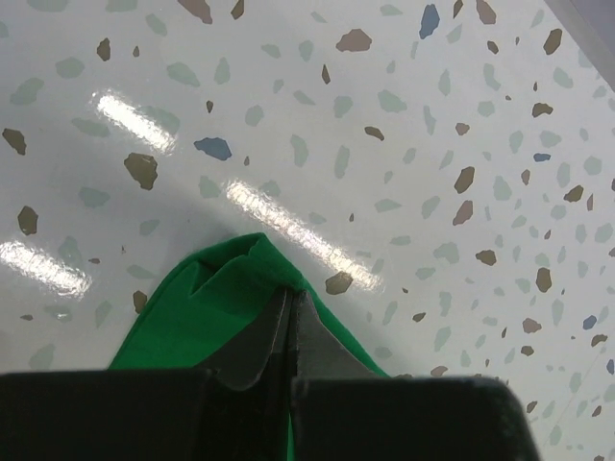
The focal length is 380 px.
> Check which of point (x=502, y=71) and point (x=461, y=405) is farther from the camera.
point (x=502, y=71)
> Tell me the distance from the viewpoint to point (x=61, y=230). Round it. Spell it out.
seven inches
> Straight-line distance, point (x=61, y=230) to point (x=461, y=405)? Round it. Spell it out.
eight inches
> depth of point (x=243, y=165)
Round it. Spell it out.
eight inches
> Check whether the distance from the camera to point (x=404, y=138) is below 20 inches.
yes
